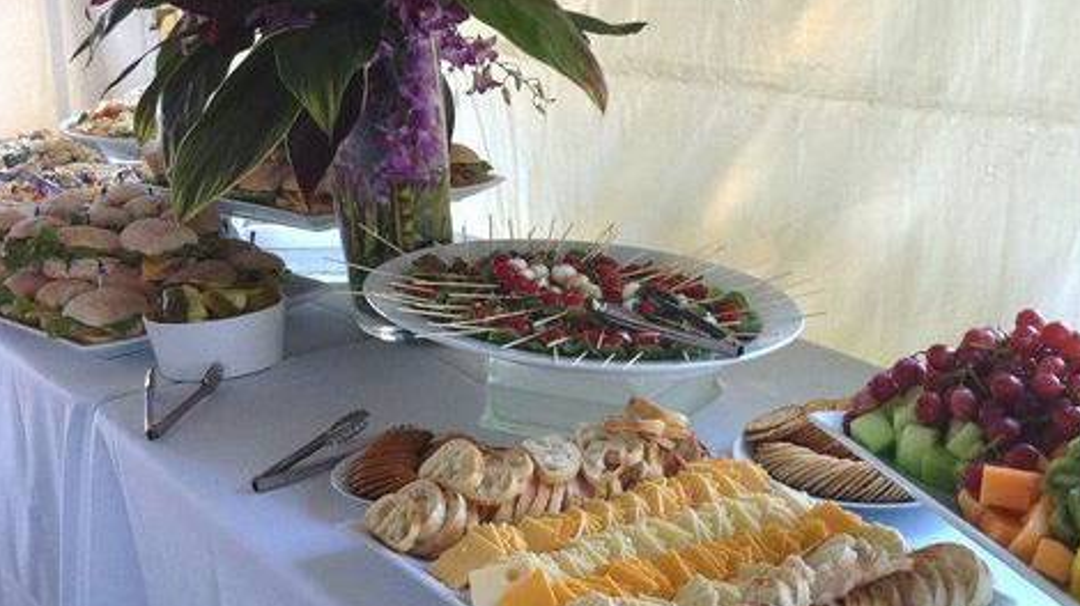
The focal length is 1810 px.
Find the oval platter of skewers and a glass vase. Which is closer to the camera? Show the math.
Oval platter of skewers: pixel (584, 304), depth: about 165.2 cm
Glass vase: pixel (394, 171), depth: about 185.7 cm
Comparison: 165.2 < 185.7
Closer: oval platter of skewers
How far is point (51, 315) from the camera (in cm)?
188.7
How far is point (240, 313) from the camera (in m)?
1.81
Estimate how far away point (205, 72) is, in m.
1.77
